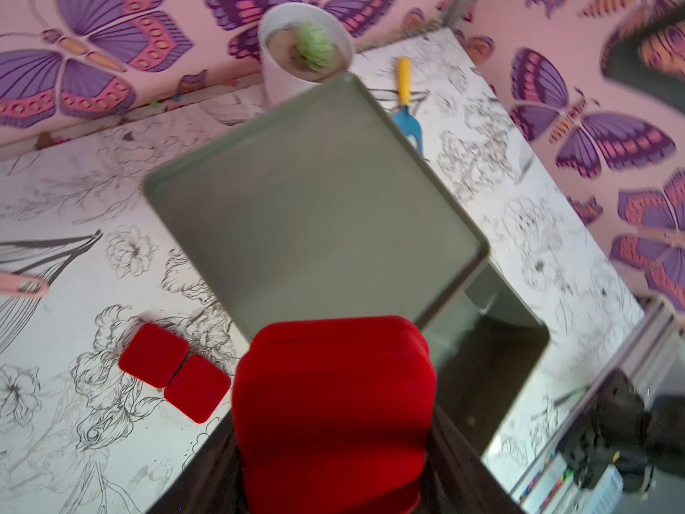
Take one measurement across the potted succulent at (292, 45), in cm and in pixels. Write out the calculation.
Physical span: about 12.6 cm
Endpoints: (261, 62), (340, 22)
Apparent span = sqrt((340 - 261)^2 + (62 - 22)^2) = 89 px
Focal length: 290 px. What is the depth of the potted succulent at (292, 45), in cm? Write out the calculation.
Distance from the camera = focal length * physical span / apparent span = 290 * 12.6 / 89 = 41.1 cm
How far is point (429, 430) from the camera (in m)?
0.083
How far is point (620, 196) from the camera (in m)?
0.569
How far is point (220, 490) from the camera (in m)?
0.061
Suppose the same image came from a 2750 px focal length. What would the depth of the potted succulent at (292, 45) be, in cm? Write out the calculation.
Distance from the camera = focal length * physical span / apparent span = 2750 * 12.6 / 89 = 389.3 cm
